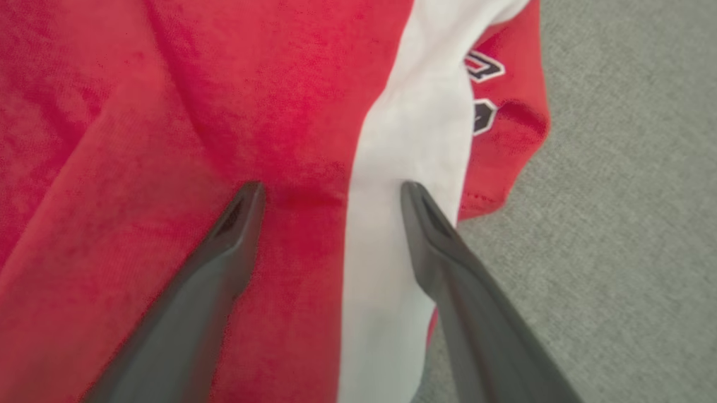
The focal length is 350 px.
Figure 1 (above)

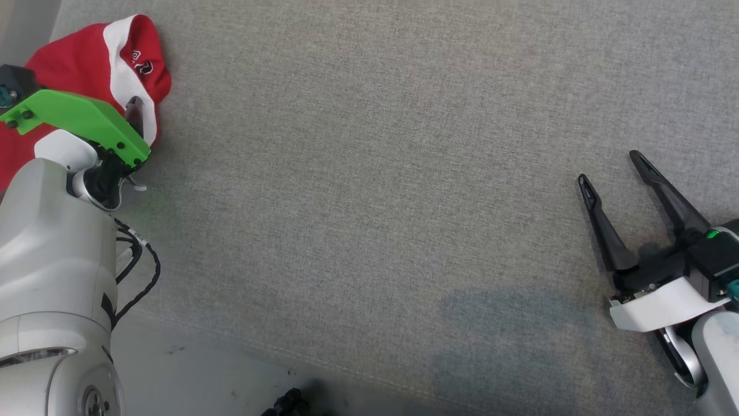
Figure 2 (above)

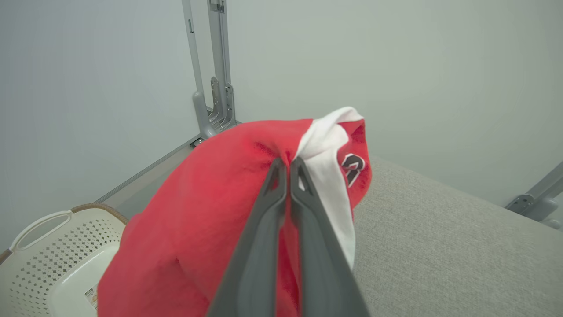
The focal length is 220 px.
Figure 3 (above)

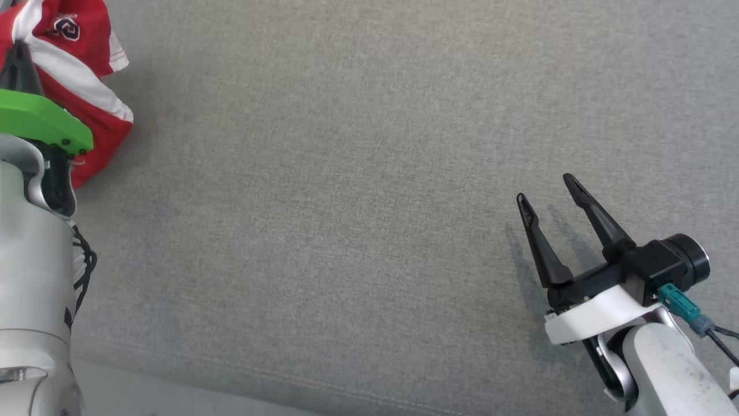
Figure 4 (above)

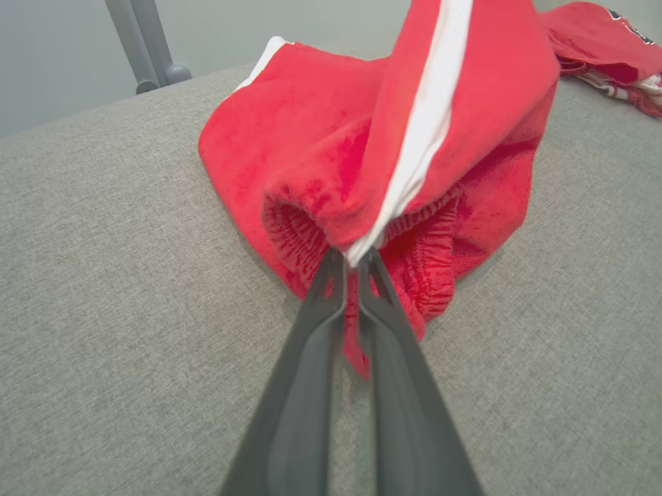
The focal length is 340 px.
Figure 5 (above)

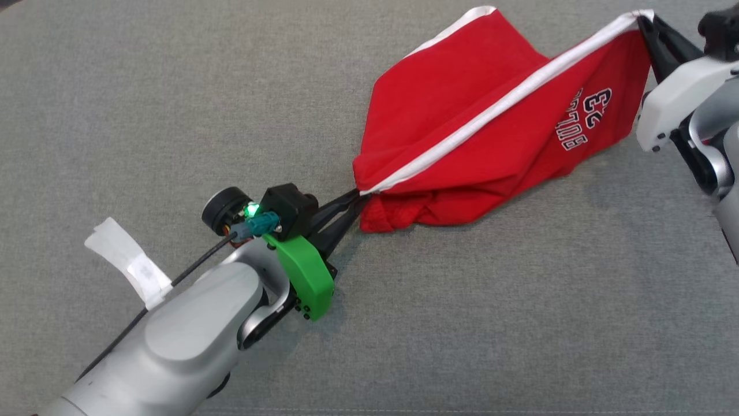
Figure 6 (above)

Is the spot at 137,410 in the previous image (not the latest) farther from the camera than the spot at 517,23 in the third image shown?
nope
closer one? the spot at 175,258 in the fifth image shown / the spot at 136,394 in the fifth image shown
the spot at 136,394 in the fifth image shown
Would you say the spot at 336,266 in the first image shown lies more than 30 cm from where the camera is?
nope
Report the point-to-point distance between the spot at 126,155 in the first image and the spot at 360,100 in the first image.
~7.8 cm
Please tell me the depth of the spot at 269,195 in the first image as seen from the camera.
~11.1 cm
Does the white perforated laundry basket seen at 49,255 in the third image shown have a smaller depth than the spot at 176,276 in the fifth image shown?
nope
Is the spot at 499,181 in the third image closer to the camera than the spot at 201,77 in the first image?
nope
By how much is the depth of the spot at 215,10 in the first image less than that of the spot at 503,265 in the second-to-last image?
7.3 cm
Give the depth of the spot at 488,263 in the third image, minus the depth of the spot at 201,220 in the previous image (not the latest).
4.9 cm
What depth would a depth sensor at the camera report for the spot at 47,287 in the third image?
~46.0 cm
